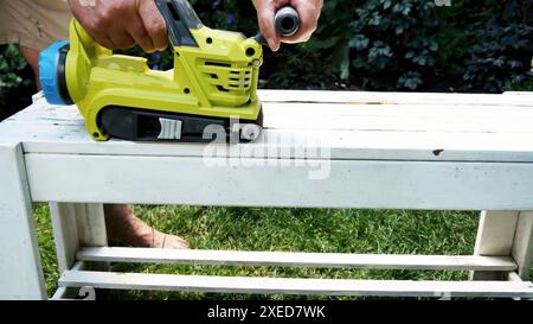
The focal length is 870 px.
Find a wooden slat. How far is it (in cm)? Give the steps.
Pixel: (293, 259)
Opposite edges: (76, 255), (513, 262)
Apparent size = sqrt((513 - 76)^2 + (262 - 255)^2) = 437 px
Physical size ≈ 81.6 cm
Depth = focal length * physical size / apparent size = 870 * 81.6 / 437 = 162.5 cm
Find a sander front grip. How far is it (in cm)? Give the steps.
Pixel: (283, 24)
Opposite edges: (259, 42), (297, 12)
Apparent size = sqrt((297 - 259)^2 + (42 - 12)^2) = 48 px
Physical size ≈ 6.9 cm
Depth = focal length * physical size / apparent size = 870 * 6.9 / 48 = 125.1 cm
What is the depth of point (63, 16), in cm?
170.3
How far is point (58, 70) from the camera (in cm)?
131.8
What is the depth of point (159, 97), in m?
1.317
